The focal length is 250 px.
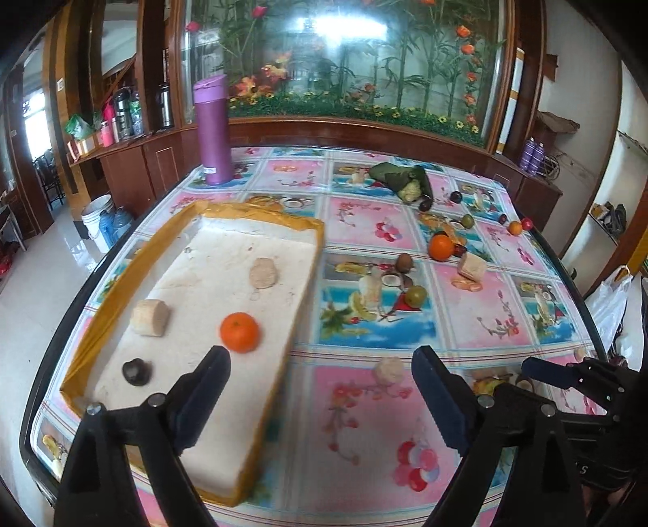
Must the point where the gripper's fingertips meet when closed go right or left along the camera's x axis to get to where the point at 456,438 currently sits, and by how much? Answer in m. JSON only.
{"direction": "right", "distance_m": 0.046}

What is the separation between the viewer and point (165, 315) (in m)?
0.216

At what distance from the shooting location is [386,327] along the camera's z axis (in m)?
0.238

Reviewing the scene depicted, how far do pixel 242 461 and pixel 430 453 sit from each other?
0.483 ft

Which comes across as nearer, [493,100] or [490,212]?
[490,212]

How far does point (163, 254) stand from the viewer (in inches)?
10.16

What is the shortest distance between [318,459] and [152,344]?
0.616 ft

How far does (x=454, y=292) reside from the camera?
0.276 meters

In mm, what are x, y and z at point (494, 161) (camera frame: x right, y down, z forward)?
(1007, -680, 1058)

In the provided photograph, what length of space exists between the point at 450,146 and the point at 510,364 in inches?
50.82

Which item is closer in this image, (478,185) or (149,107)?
(478,185)

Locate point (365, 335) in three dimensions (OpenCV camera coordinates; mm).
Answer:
(43, 53, 232)

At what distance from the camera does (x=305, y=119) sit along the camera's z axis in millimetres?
1056

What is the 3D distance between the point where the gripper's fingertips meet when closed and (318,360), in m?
0.088

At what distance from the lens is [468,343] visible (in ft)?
0.741

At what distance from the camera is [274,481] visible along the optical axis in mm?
135

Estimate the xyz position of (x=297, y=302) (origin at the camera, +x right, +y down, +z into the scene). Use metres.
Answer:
(-0.023, 0.023, 0.252)

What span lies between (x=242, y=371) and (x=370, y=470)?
134 mm

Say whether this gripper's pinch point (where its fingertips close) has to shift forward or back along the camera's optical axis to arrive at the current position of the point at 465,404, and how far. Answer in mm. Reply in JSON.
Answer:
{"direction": "back", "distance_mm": 64}

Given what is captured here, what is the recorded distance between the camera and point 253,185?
1.446 feet

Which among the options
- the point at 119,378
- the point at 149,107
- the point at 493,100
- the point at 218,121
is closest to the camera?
the point at 119,378

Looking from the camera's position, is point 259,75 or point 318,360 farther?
point 259,75

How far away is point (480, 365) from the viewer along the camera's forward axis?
208mm

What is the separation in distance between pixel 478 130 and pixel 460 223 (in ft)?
3.824

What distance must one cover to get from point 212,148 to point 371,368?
0.450 metres

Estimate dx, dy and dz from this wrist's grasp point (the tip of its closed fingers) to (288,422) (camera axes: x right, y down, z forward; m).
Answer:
(-0.024, 0.077, 0.040)

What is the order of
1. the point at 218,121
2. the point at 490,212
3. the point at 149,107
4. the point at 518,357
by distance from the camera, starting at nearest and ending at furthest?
the point at 518,357, the point at 218,121, the point at 490,212, the point at 149,107
